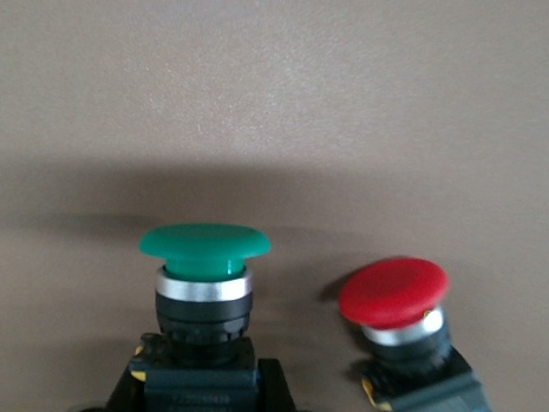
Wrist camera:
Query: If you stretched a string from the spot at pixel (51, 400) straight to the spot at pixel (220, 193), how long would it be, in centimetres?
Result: 11.3
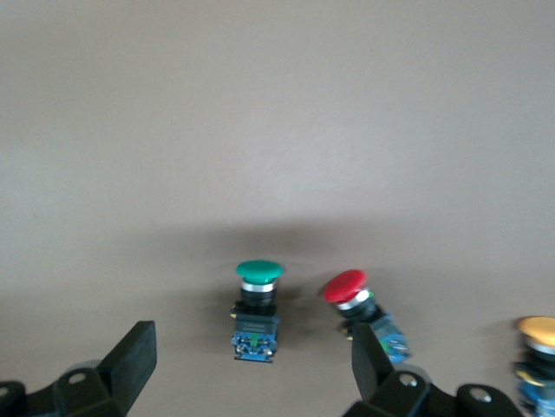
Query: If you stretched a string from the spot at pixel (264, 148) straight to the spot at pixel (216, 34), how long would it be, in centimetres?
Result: 11.0
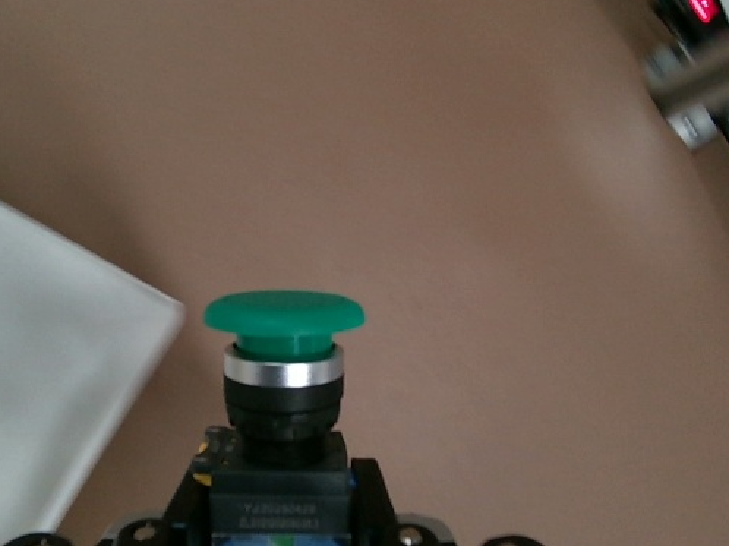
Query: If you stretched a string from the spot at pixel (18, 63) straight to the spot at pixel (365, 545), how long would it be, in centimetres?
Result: 40.4
